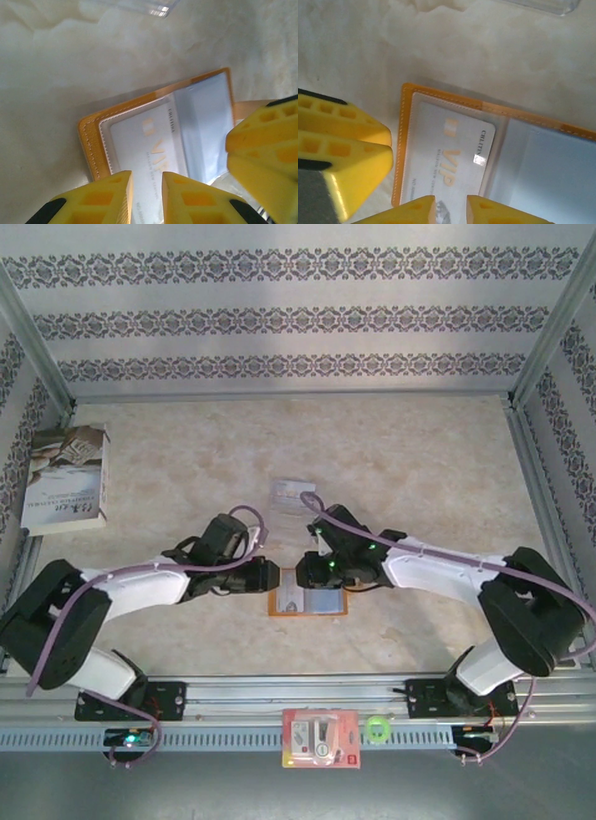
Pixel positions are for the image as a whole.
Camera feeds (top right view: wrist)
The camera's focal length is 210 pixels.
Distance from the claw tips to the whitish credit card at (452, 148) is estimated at 4.3 centimeters.
